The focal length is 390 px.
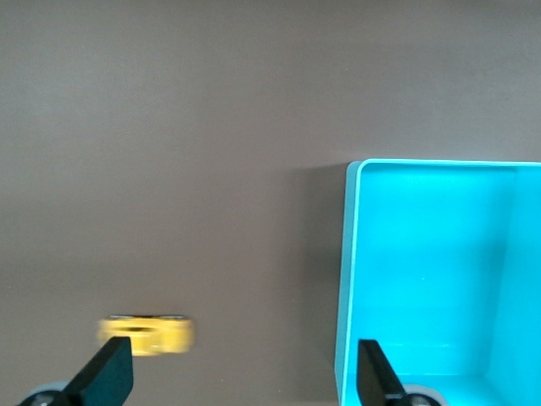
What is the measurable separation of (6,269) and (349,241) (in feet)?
1.473

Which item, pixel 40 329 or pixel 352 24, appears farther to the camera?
pixel 40 329

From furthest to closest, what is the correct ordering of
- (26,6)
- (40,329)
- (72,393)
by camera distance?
1. (40,329)
2. (26,6)
3. (72,393)

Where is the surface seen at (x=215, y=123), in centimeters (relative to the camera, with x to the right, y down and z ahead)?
(-6.7, -9.8, 47.6)

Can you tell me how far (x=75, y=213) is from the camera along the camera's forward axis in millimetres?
495

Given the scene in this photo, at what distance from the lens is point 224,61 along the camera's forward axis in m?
0.464

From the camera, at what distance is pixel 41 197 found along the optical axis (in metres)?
0.491

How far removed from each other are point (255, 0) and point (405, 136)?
0.244m

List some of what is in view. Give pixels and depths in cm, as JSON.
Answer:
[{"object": "bin", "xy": [345, 296], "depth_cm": 45.1}, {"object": "car", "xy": [148, 334], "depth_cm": 52.1}]

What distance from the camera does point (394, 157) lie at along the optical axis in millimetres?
484

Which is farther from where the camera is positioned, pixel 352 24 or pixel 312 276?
pixel 312 276

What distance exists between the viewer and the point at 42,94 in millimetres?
470

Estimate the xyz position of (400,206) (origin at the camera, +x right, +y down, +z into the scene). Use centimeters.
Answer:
(16.8, 0.5, 49.5)

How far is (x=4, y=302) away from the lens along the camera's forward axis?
0.516 meters

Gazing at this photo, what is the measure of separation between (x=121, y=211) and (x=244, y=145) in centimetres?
18.1

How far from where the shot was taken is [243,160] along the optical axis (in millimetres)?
484

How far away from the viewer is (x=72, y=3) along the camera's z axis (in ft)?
1.483

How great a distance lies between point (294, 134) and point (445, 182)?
0.668ft
